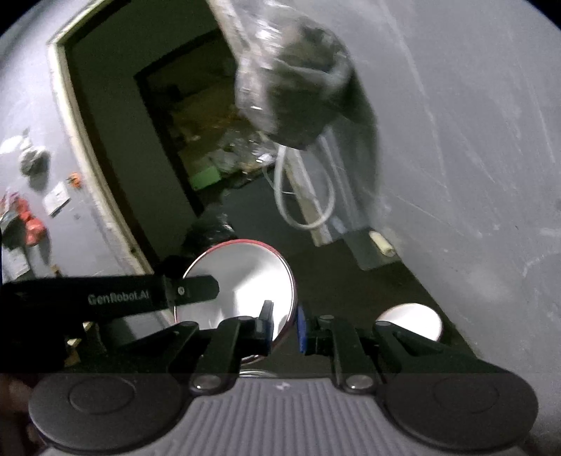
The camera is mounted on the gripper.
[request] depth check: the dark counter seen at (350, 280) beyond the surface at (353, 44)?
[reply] Yes
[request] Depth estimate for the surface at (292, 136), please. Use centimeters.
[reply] About 46.5 cm
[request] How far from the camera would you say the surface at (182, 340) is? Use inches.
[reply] About 3.0 in
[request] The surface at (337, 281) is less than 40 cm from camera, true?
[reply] No
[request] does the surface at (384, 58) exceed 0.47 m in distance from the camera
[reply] No
